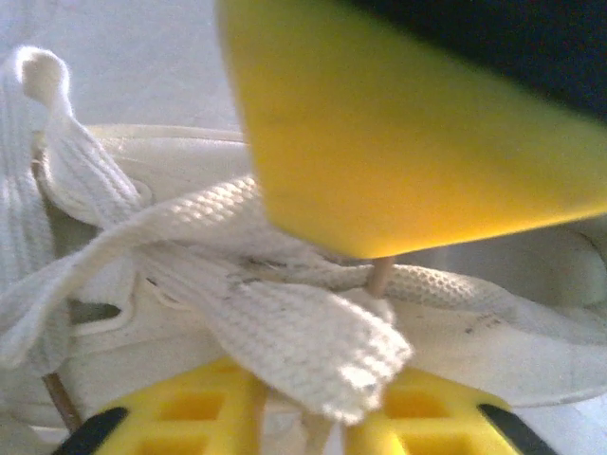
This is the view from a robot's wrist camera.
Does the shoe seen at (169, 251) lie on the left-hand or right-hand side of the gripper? left
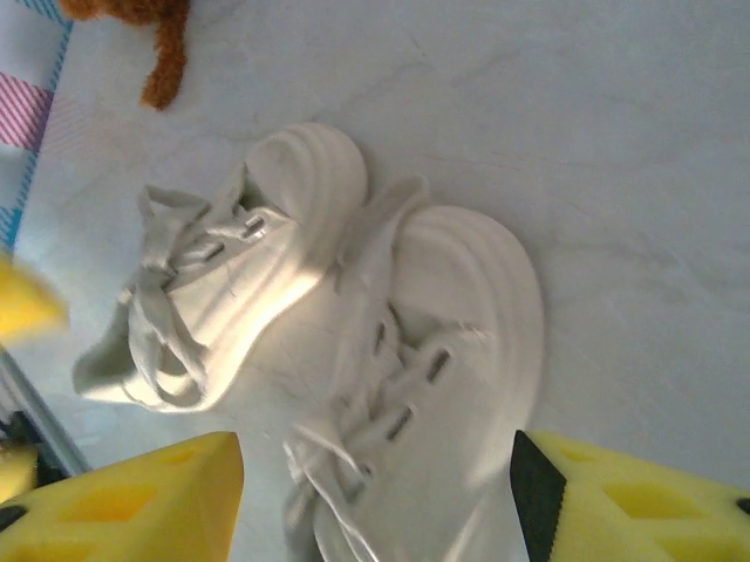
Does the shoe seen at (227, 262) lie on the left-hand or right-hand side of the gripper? left
